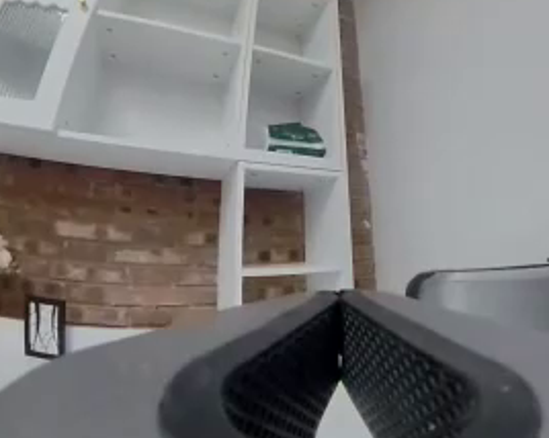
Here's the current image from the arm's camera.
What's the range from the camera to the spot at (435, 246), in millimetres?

Maybe 932mm.

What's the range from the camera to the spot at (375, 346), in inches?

Somewhere near 3.7in.

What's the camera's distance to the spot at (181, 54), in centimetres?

Roughly 80.2cm from the viewpoint.

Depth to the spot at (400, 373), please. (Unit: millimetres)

It's roughly 81mm from the lens.

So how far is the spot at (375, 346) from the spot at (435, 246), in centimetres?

Estimated: 96.9cm.

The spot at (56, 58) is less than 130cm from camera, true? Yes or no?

Yes

